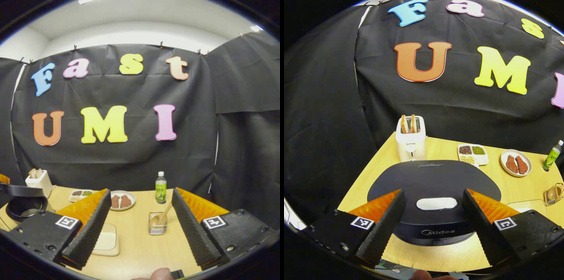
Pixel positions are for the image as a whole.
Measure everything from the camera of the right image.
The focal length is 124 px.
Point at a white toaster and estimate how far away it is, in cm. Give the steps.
Location: (411, 139)
Opposite edges: (395, 140), (426, 137)
Span in the image = √((426 − 395)² + (140 − 137)²) = 31 px
Real span ≈ 10.7 cm
Distance from the camera = focal length × real span ÷ span in the image = 124 × 10.7 ÷ 31 = 42.8 cm
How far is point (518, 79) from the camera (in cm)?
49.5
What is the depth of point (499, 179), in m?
0.455
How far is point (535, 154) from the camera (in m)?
0.597
